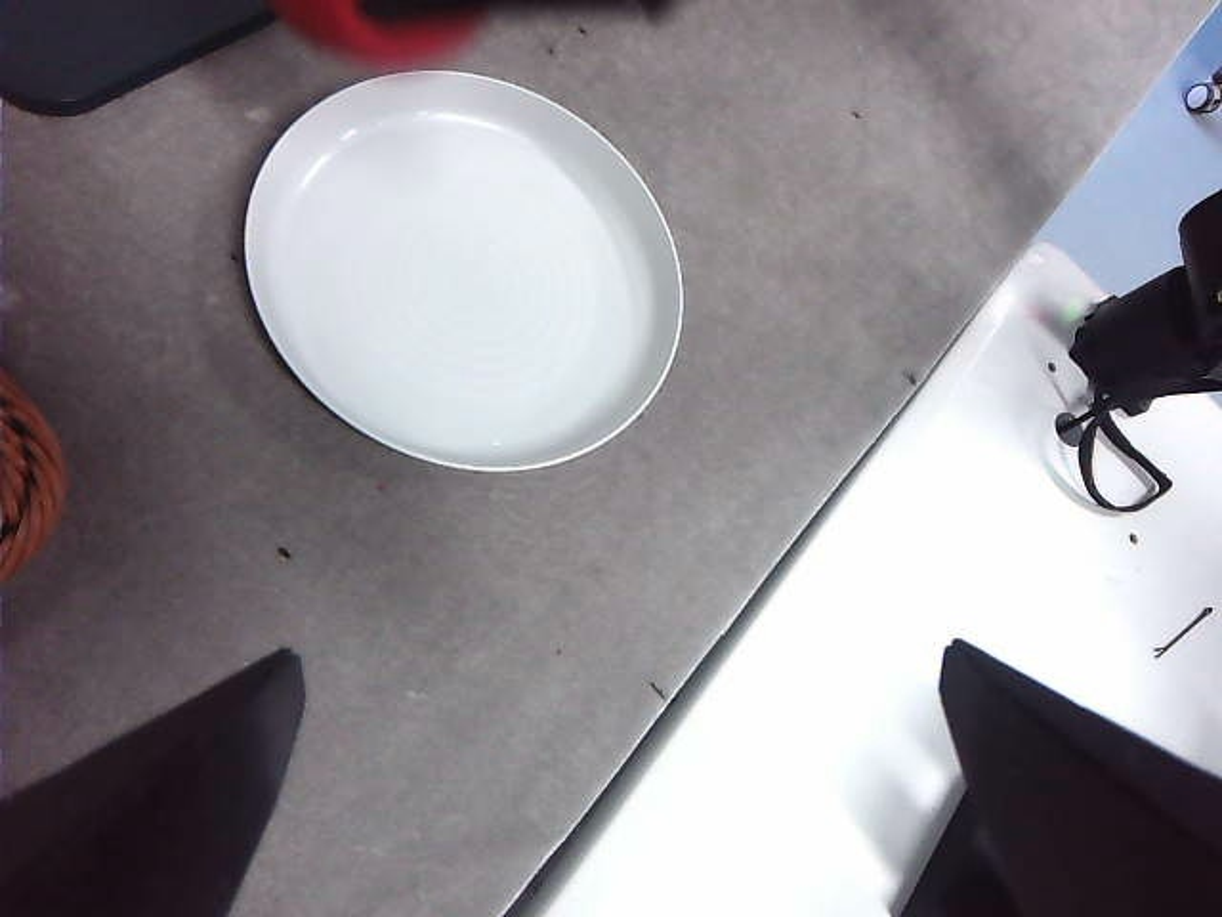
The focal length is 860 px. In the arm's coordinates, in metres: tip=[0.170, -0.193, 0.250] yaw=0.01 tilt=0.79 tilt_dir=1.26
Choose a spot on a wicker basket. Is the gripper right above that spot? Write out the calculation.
Wicker basket: pixel (31, 457)
Going straight down, the gripper lands at: (442, 757)
Offset right in the picture ≈ -0.131 m
Offset up in the picture ≈ 0.076 m
Picture right, in the arm's axes = (cos(yaw), sin(yaw)) = (cos(0.01), sin(0.01)) = (1.000, 0.010)
Picture up, in the arm's axes = (-sin(yaw), cos(yaw)) = (-0.010, 1.000)
Move = offset right * picture right + offset up * picture up = -0.131 * (1.000, 0.010) + 0.076 * (-0.010, 1.000) = (-0.132, 0.075) m
New position = tip + move = (0.170, -0.193) + (-0.132, 0.075) = (0.038, -0.118) m
Length of the move = sqrt((-0.132)^2 + 0.075^2) = 0.152 m
Lined up (within 0.02 m)? 0.152 >= 0.02, so no
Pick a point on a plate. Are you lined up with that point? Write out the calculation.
Plate: pixel (464, 262)
Going straight down, the gripper lands at: (442, 757)
Offset right in the picture ≈ -0.008 m, after correcting for the viewing angle (in raw pixels, the point is right of the landing spot)
Offset up in the picture ≈ 0.206 m
Picture right, in the arm's axes = (cos(yaw), sin(yaw)) = (cos(0.01), sin(0.01)) = (1.000, 0.010)
Picture up, in the arm's axes = (-sin(yaw), cos(yaw)) = (-0.010, 1.000)
Move = offset right * picture right + offset up * picture up = -0.008 * (1.000, 0.010) + 0.206 * (-0.010, 1.000) = (-0.010, 0.206) m
New position = tip + move = (0.170, -0.193) + (-0.010, 0.206) = (0.160, 0.013) m
Length of the move = sqrt((-0.010)^2 + 0.206^2) = 0.206 m
Lined up (within 0.02 m)? 0.206 >= 0.02, so no
